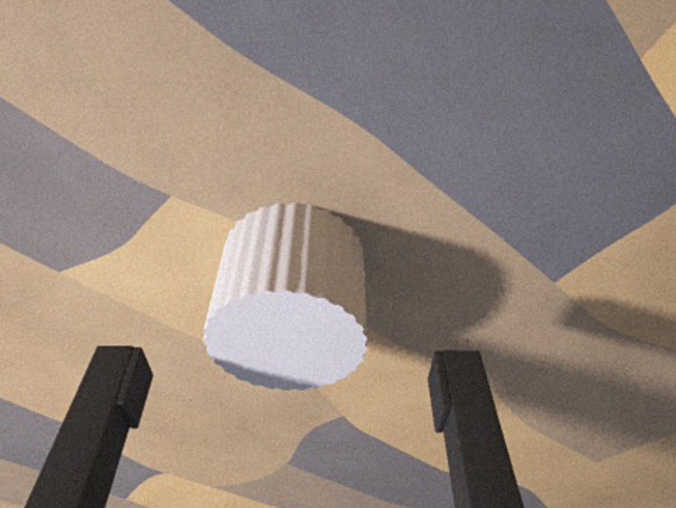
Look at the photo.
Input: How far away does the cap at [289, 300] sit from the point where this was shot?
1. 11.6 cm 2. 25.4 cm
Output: 1. 11.6 cm
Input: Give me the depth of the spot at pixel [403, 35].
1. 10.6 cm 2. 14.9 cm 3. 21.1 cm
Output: 1. 10.6 cm
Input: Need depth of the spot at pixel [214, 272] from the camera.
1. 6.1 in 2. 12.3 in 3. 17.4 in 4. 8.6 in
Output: 1. 6.1 in
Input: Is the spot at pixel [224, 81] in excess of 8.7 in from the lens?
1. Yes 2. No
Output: 2. No
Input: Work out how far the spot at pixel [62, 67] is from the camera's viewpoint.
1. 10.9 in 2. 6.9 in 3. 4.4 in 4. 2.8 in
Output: 3. 4.4 in
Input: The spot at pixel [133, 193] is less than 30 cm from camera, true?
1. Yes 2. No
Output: 1. Yes
